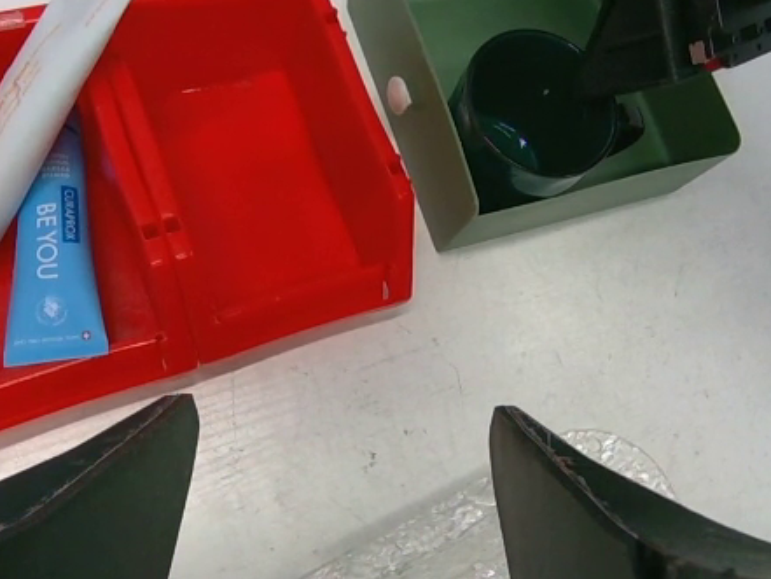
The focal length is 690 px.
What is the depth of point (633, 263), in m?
0.451
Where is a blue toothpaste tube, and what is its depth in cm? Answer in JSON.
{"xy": [55, 326], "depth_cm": 31.6}
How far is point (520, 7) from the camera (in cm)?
48.0
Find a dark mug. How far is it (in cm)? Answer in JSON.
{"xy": [532, 137], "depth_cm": 42.2}
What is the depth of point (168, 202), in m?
0.308
